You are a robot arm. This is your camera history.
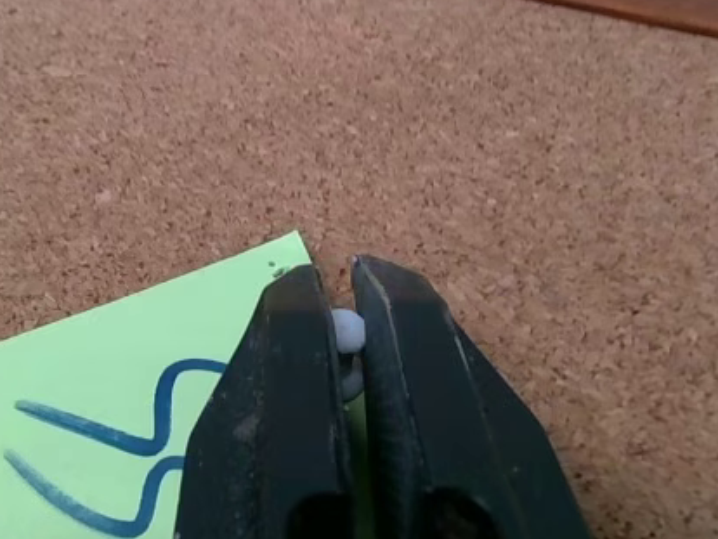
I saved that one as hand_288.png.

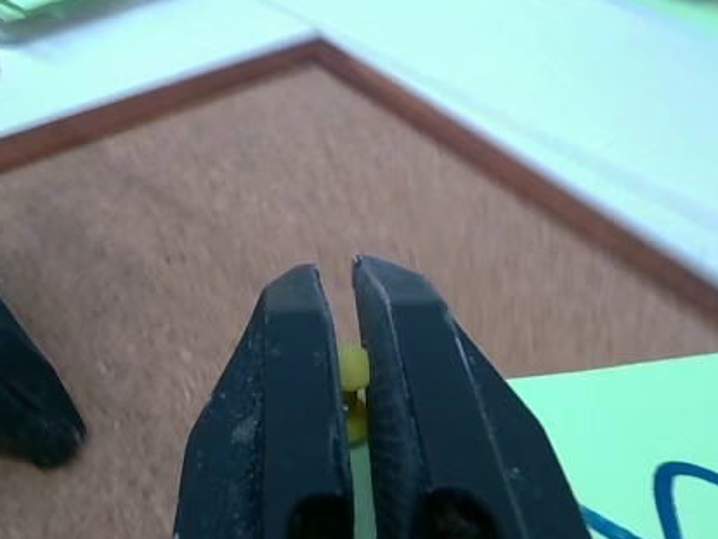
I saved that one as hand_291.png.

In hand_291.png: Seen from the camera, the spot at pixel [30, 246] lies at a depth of 19.6 cm.
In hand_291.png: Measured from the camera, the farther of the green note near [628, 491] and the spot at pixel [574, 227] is the spot at pixel [574, 227].
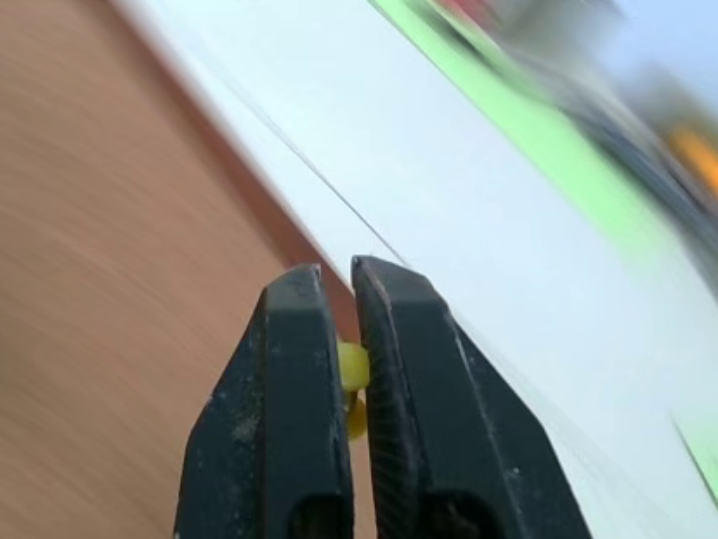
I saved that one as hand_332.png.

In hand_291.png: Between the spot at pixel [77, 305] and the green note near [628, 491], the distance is 14.8 cm.
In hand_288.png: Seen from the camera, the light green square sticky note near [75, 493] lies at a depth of 9.2 cm.
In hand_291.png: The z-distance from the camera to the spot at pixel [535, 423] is 7.2 cm.
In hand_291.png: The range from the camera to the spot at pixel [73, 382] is 16.7 cm.
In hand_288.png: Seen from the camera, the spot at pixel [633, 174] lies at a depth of 12.9 cm.
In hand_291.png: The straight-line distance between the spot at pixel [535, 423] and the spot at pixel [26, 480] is 12.2 cm.
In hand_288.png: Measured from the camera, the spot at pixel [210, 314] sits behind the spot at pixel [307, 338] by 2.9 cm.
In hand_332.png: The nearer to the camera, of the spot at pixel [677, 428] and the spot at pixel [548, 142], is the spot at pixel [677, 428].
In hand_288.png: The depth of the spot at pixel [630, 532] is 9.1 cm.
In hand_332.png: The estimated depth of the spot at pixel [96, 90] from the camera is 25.7 cm.
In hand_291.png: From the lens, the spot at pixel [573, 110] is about 32.2 cm away.
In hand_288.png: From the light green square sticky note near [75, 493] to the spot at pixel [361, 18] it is 12.0 cm.
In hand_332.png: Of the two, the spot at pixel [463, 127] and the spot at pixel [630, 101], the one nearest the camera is the spot at pixel [463, 127].
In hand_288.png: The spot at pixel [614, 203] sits 12.4 cm from the camera.
